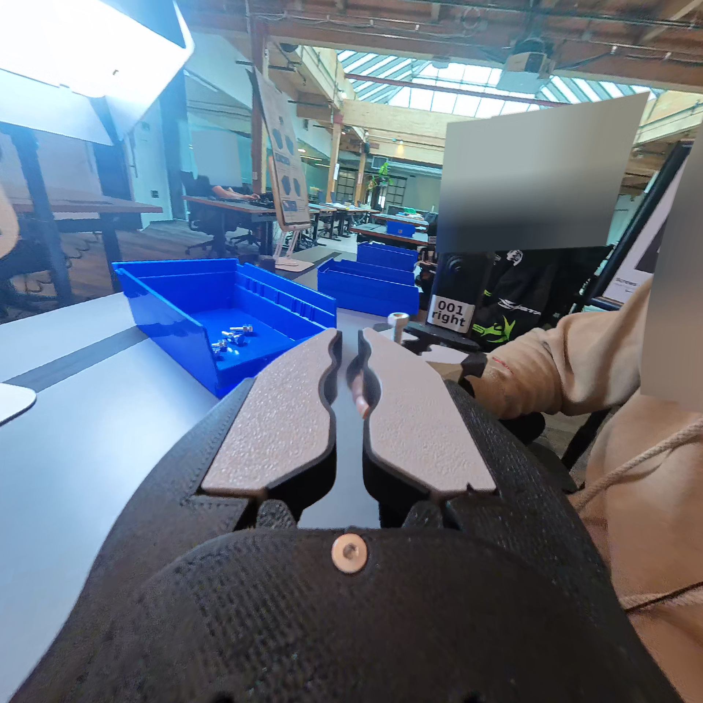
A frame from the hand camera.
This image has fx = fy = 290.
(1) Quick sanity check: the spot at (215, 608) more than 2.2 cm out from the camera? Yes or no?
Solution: Yes
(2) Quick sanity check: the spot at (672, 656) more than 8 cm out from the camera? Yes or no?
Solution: Yes
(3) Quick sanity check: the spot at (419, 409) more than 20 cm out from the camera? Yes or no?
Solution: No
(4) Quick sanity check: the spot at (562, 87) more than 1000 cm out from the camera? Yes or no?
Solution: No
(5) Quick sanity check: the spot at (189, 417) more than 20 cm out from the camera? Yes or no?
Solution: Yes
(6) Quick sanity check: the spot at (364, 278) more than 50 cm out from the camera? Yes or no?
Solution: Yes
